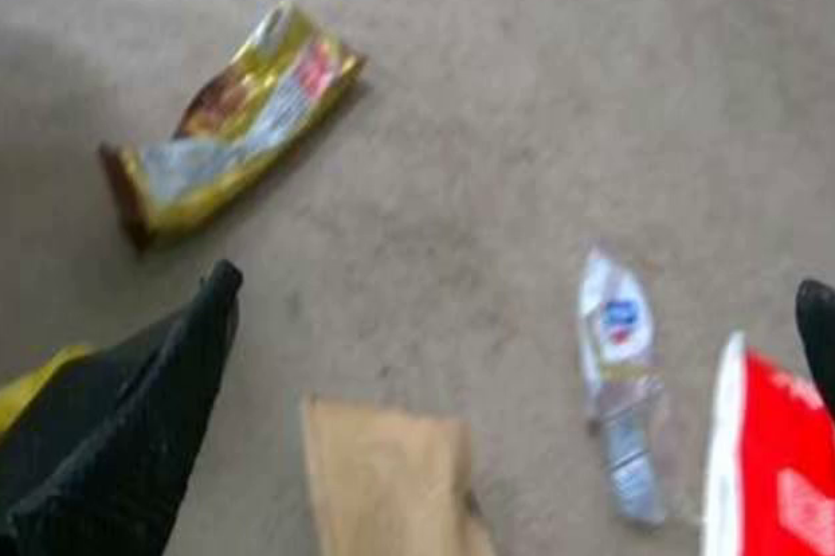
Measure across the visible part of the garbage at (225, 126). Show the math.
True span ≈ 15.8 cm
Edges: (120, 210), (336, 38)
Span in pixels = √((336 − 120)² + (210 − 38)²) = 276 px
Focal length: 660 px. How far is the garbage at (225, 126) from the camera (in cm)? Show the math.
Distance = focal length × true span / span in pixels = 660 × 15.8 / 276 = 37.8 cm
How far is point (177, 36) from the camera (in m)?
0.407
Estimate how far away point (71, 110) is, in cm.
35.5
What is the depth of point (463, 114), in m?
0.417
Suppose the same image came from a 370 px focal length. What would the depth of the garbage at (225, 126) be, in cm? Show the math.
Distance = focal length × true span / span in pixels = 370 × 15.8 / 276 = 21.2 cm
